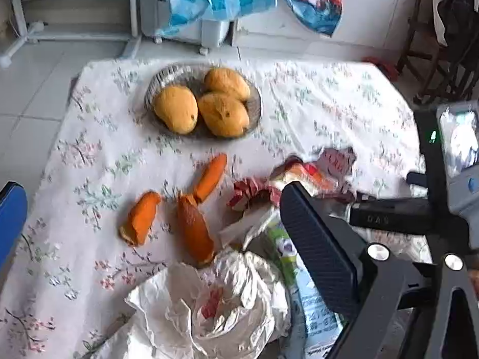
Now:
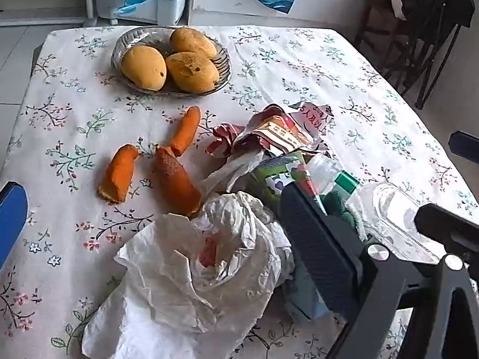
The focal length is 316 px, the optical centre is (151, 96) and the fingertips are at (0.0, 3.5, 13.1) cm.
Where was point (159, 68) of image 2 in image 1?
[190, 111]
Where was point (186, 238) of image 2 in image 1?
[193, 287]
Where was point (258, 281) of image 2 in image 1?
[250, 339]
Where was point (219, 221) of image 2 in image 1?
[222, 280]
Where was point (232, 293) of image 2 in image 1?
[225, 345]
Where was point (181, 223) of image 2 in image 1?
[190, 273]
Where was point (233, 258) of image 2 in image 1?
[231, 315]
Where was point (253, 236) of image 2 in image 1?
[253, 297]
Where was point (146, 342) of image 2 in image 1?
out of view
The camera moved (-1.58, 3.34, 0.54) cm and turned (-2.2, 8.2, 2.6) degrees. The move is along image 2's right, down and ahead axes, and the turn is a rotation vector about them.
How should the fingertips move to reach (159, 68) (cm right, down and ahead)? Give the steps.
In image 1: (190, 111)
Lens distortion: small
With the camera's turn undone = (190, 111) rotated by (2.2, -8.2, -2.6) degrees = (145, 98)
Disparity in y = 98 − 68 = 30 px
Pixels from centre = 98 − 96 = 2 px
Depth = (focal length × move down − pixels from centre × move ahead) ÷ disparity = (316 × 3.34 − 2 × 0.54) ÷ 30 = (1055.44 − 1.08) ÷ 30 = 1054.36 ÷ 30 = 35.1 cm
Right of the camera = (x − centre x) × depth ÷ focal length = (159 − 151) × 35.1 ÷ 316 = 0.9 cm
Down from the camera = (y − centre y) × depth ÷ focal length = (68 − 96) × 35.1 ÷ 316 = -3.1 cm
Offset = (right, down, depth) − fingertips = (0.9, -3.1, 35.1) − (0.0, 3.5, 13.1) = (0.9, -6.6, 22.0) cm
Between the fingers? no
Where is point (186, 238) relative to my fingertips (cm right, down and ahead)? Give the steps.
In image 1: (193, 287)
Lens distortion: too large to triangulate
Depth by eye ≈ 19.0 cm
Right of the camera ≈ 2.3 cm
Down from the camera ≈ 9.2 cm
Offset = (right, down, depth) − fingertips = (2.3, 9.2, 19.0) − (0.0, 3.5, 13.1) = (2.3, 5.7, 5.9) cm
Between the fingers? no
